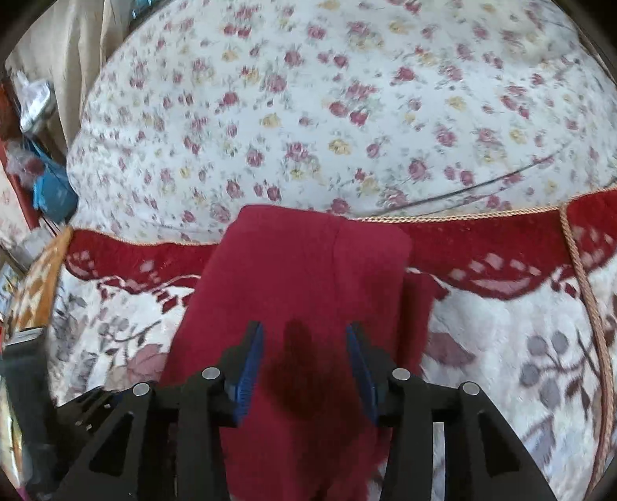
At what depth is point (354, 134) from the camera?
11.08 inches

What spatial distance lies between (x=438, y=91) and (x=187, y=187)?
0.42m

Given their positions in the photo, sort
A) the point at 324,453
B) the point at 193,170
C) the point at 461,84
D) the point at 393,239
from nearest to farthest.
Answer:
1. the point at 324,453
2. the point at 393,239
3. the point at 461,84
4. the point at 193,170

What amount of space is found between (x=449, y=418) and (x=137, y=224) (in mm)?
586

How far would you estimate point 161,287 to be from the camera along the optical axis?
1.075 feet

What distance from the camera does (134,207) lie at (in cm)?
42.3

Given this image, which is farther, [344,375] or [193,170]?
[193,170]

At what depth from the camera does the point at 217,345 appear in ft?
0.51

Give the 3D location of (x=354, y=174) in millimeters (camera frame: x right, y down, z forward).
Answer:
(60, -98, 297)

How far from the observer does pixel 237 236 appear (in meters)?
0.23

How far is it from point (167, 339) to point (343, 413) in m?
0.22

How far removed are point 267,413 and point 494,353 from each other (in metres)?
0.18

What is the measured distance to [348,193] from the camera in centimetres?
30.9

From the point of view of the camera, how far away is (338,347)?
152 millimetres

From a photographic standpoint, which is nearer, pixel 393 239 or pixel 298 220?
pixel 393 239

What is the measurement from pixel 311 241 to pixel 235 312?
8.9 cm

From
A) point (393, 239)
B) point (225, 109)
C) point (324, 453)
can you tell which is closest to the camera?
point (324, 453)

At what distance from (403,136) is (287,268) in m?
0.22

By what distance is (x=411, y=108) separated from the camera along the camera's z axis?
0.836 feet

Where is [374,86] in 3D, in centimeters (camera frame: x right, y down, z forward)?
(8.9, -22.3, 26.3)

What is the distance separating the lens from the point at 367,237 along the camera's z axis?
202 mm

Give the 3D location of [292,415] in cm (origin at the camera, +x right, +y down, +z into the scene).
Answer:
(-1.0, 10.1, 12.4)
